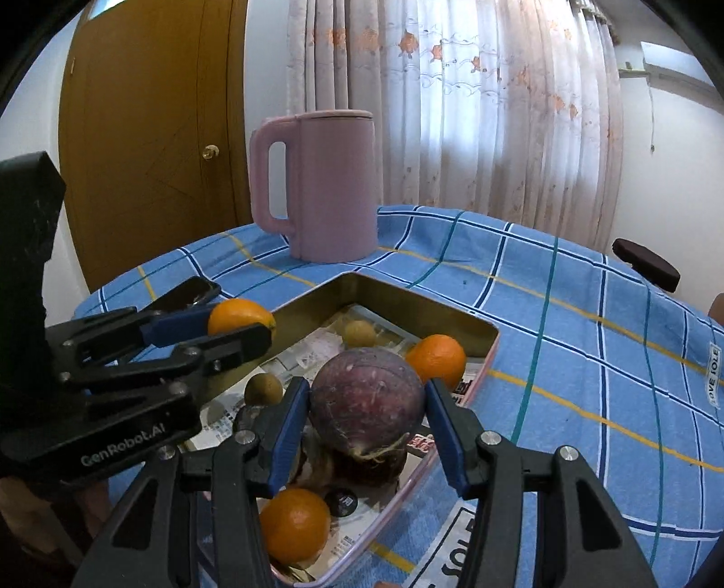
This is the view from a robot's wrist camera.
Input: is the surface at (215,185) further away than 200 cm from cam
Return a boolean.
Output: False
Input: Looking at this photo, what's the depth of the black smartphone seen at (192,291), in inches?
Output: 12.2 in
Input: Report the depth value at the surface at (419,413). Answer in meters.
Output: 0.102 m
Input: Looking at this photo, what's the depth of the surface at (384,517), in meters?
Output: 0.086 m
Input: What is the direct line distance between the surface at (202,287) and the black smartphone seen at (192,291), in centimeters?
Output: 1.4 cm
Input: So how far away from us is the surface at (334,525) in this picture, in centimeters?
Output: 11.4 cm
